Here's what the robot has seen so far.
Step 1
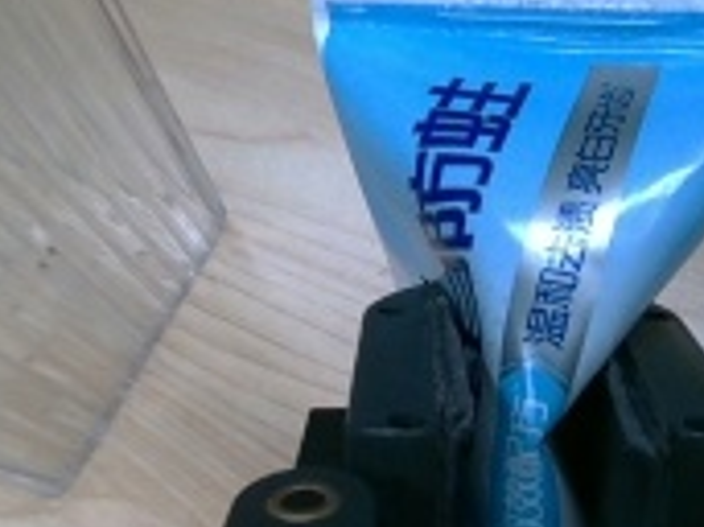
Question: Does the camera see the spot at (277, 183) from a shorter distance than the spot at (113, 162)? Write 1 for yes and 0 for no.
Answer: 0

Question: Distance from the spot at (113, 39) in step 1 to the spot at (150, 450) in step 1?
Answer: 88 millimetres

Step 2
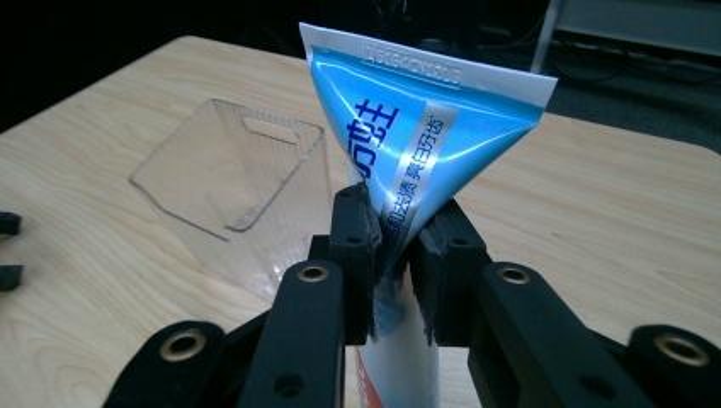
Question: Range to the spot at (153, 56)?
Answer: 622 millimetres

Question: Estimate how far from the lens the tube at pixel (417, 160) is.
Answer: 87 millimetres

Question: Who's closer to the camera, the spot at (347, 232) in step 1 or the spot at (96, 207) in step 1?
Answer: the spot at (96, 207) in step 1

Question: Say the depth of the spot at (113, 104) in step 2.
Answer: 527 millimetres

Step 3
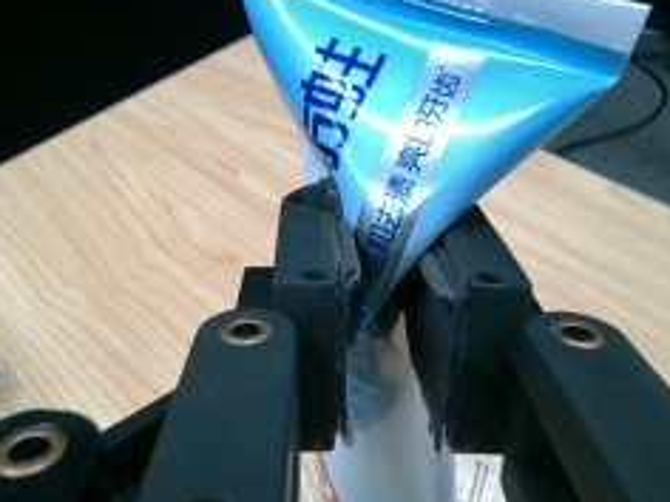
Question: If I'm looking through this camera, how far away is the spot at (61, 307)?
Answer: 414 millimetres

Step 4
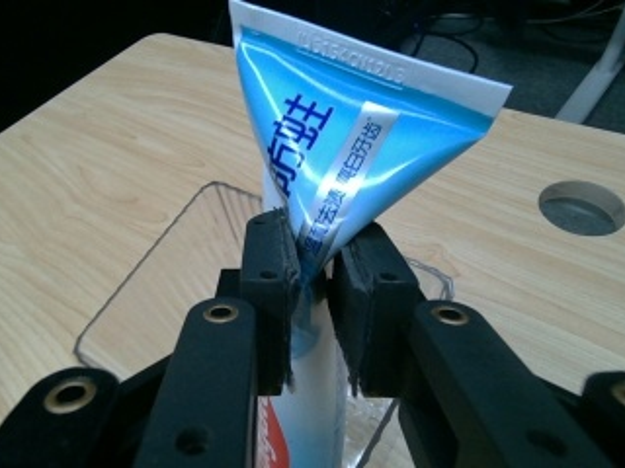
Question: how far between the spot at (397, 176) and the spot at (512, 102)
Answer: 1416 millimetres

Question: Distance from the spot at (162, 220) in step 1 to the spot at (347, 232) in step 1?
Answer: 43 millimetres

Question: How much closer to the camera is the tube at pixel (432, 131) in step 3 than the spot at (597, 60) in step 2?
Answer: 1545 millimetres

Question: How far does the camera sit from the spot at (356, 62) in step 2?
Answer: 96 millimetres

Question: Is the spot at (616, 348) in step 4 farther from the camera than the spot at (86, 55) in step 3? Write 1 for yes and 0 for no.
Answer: 0

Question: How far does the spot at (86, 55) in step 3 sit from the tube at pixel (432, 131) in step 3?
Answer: 987 millimetres

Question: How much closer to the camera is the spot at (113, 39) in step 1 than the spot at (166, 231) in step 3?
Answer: 297 millimetres

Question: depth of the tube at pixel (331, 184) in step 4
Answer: 88 millimetres

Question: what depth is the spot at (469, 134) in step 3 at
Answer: 85 millimetres

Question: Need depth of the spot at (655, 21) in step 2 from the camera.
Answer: 1182 millimetres

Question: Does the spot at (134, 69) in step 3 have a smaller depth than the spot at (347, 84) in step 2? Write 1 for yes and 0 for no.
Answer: 0

